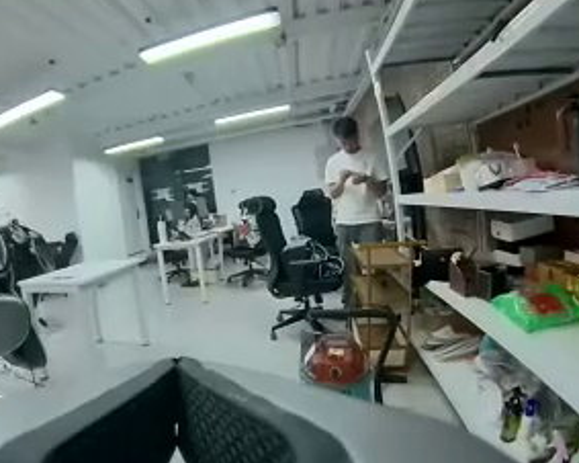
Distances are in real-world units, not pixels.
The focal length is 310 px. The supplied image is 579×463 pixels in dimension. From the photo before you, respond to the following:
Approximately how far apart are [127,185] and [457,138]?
4.982 meters

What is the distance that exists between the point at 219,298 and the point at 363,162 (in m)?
2.249

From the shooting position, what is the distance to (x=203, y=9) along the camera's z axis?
2278 mm

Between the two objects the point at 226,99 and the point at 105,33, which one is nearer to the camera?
the point at 105,33

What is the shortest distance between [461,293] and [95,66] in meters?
3.639

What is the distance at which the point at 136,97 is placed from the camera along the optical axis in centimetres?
376.3

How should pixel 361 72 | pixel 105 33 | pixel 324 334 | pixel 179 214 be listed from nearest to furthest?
pixel 324 334, pixel 105 33, pixel 179 214, pixel 361 72

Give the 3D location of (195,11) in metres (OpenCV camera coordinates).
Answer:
(-0.696, -1.943, 2.280)

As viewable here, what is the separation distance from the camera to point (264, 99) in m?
4.838

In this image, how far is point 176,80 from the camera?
3.619 meters

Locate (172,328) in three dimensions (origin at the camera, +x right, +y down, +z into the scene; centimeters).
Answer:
(-105.5, 94.7, 274.7)

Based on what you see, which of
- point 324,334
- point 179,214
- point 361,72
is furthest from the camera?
point 361,72

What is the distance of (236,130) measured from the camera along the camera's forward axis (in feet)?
17.285

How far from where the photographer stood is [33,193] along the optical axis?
415.6 centimetres

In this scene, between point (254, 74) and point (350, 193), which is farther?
point (254, 74)

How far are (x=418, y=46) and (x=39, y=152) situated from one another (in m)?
5.573

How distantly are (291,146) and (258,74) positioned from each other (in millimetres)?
1642

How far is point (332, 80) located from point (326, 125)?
921mm

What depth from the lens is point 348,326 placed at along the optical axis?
2562 millimetres

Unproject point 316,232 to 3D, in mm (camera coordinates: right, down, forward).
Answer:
(340, 15, 4106)

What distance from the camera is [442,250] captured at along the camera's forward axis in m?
1.878

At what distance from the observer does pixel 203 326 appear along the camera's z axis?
9.138ft
